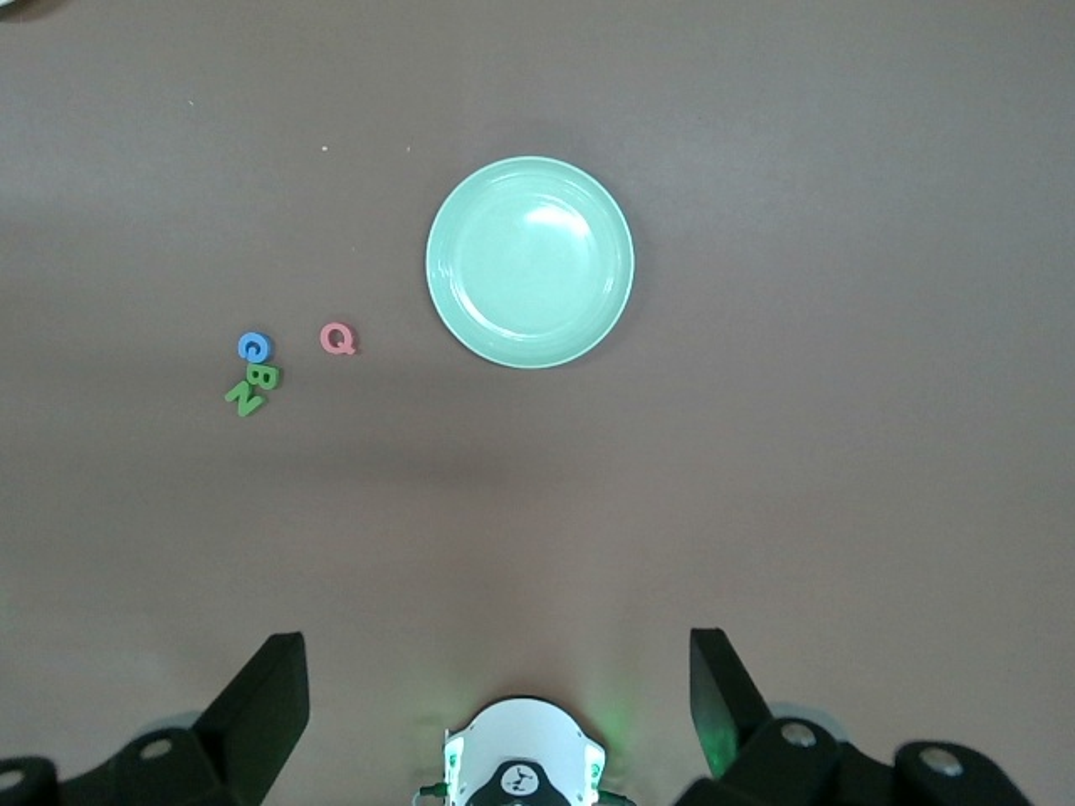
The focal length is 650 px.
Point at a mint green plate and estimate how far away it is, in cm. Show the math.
Pixel: (528, 252)
Opposite edges: (529, 157), (529, 366)
Size in pixels = 366 − 157 = 209 px
Physical size ≈ 19.8 cm
Depth = focal length × physical size ÷ size in pixels = 650 × 19.8 ÷ 209 = 61.6 cm
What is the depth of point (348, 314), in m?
0.661
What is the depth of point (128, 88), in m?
0.620
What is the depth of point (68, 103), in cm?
62.5
